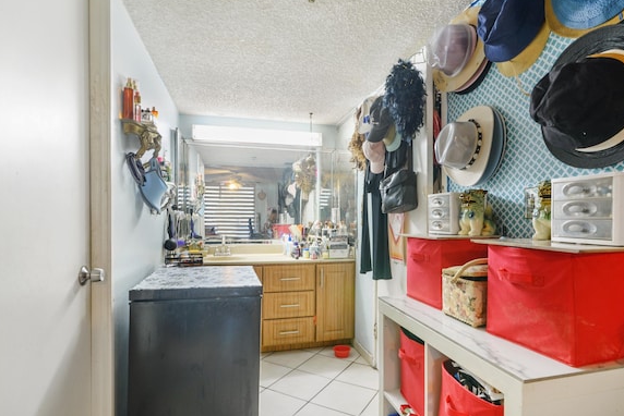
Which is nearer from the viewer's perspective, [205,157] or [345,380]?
[345,380]

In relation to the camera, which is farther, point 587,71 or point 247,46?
point 247,46

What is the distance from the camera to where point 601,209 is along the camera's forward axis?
0.87 meters

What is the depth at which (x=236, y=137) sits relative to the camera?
3.66 m

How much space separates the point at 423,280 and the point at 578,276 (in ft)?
2.38

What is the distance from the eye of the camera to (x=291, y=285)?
124 inches

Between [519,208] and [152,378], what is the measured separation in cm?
184

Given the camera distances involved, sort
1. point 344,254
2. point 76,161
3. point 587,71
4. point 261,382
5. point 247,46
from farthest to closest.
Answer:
point 344,254
point 261,382
point 247,46
point 76,161
point 587,71

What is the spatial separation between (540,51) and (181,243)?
9.04 feet

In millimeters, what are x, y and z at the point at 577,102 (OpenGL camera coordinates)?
(766, 303, -930)

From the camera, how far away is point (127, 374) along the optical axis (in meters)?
1.83

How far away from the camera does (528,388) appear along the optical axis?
30.5 inches

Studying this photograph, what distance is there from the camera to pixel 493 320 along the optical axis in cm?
109

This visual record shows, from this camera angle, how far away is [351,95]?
294 centimetres

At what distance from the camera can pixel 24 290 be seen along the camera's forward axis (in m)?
1.02

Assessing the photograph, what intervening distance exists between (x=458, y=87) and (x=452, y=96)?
12 centimetres

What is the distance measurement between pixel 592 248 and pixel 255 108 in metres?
3.04

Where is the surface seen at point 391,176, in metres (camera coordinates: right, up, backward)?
(0.50, 0.20, -2.08)

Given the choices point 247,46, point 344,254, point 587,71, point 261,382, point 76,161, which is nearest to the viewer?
point 587,71

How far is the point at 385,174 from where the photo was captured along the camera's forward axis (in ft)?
7.46

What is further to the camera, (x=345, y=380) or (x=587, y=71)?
(x=345, y=380)

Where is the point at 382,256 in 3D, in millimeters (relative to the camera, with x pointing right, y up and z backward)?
(511, -352, -2359)

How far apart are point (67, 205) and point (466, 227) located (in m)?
1.63
